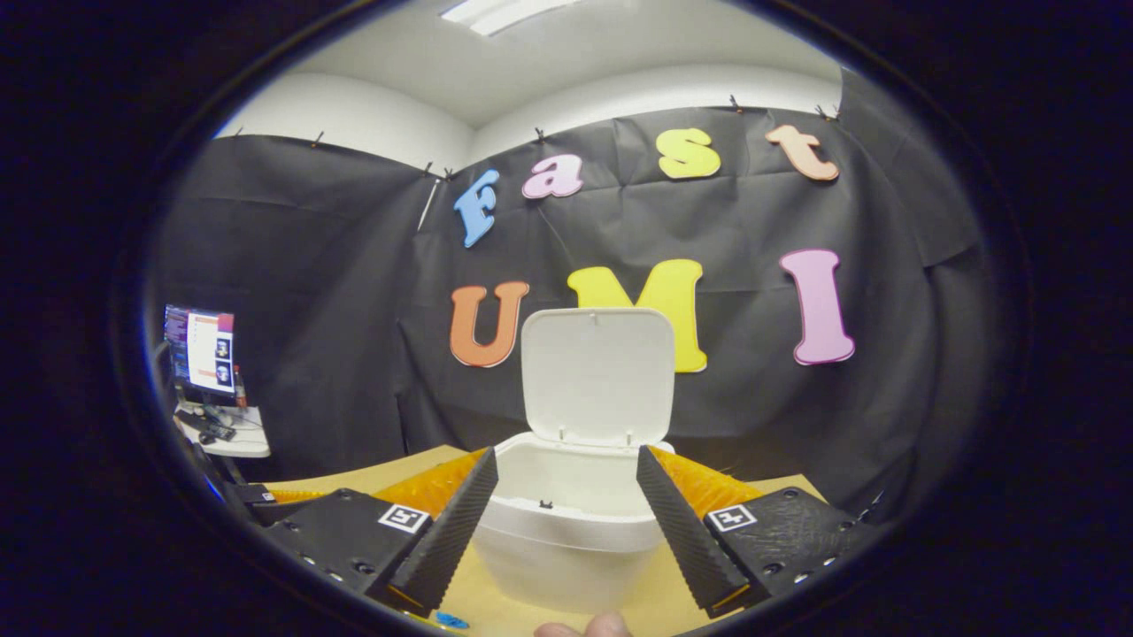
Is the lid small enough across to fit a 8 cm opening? No
